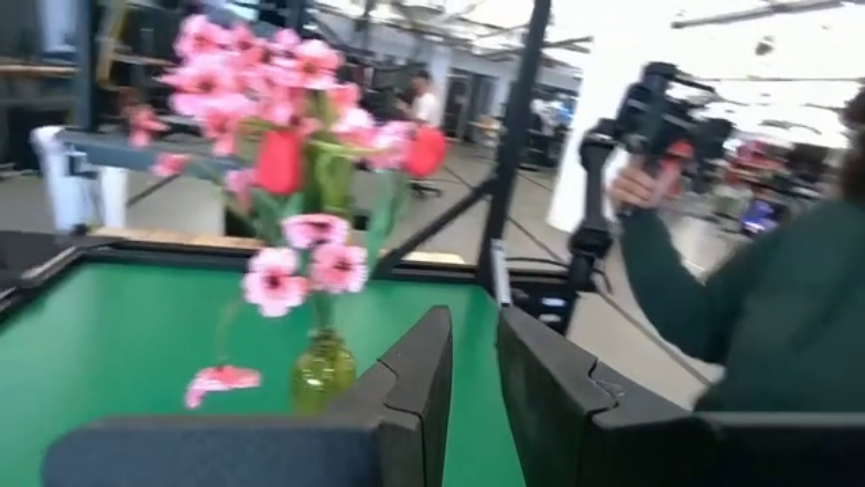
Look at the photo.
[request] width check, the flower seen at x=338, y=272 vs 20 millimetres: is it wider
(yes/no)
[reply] Yes
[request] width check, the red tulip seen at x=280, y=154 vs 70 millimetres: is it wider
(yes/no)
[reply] No
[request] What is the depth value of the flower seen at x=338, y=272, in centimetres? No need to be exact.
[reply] 25 centimetres
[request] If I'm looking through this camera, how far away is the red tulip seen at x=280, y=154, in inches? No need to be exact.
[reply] 11 inches
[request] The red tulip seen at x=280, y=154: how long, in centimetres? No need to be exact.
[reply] 4 centimetres
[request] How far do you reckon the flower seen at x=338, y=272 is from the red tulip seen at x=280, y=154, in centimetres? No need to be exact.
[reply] 10 centimetres
